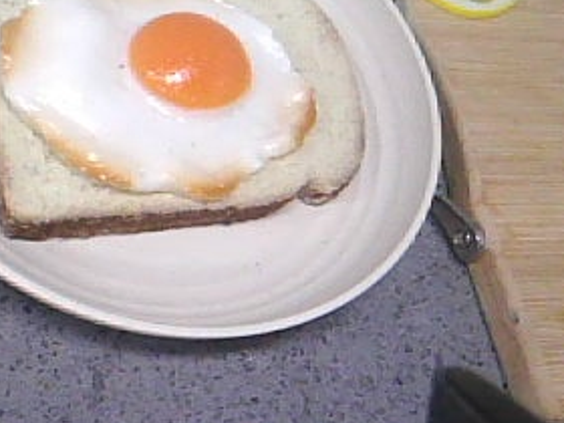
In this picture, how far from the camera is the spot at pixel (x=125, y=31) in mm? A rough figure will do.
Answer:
321
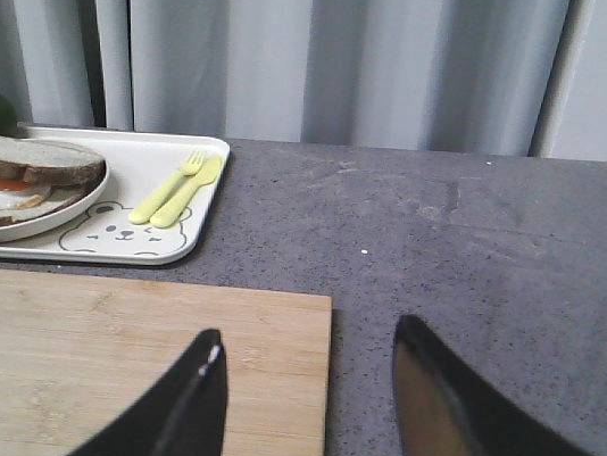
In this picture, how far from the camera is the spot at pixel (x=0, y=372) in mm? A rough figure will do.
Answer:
365
